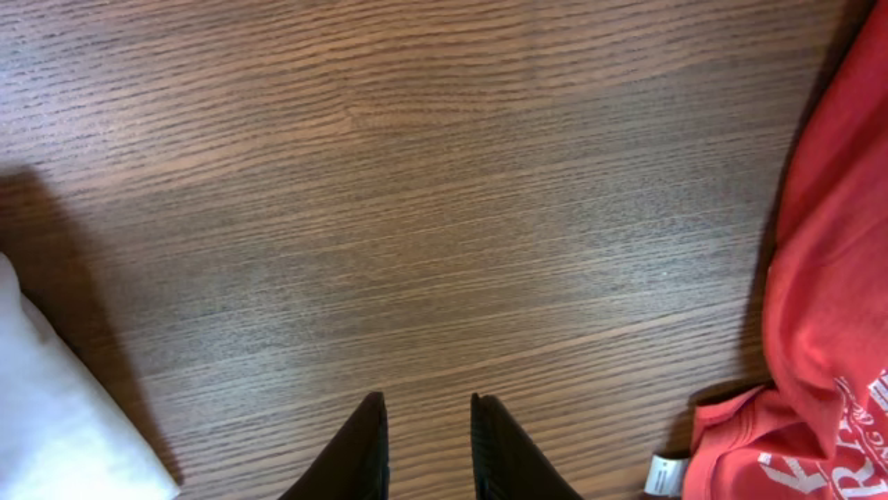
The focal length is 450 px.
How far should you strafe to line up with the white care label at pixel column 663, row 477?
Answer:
right 5.5 in
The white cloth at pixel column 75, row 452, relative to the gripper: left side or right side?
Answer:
left
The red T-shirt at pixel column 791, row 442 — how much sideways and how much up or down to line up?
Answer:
right 7.6 in, down 5.1 in
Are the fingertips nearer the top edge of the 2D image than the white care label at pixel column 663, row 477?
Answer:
yes
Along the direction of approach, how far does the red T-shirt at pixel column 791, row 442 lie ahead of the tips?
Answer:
4.3 in
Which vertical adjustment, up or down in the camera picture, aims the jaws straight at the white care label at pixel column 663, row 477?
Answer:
down
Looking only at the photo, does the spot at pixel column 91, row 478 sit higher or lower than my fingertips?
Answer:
lower
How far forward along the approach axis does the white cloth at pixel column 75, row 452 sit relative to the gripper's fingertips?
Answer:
3.2 in
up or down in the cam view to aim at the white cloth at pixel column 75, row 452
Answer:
down
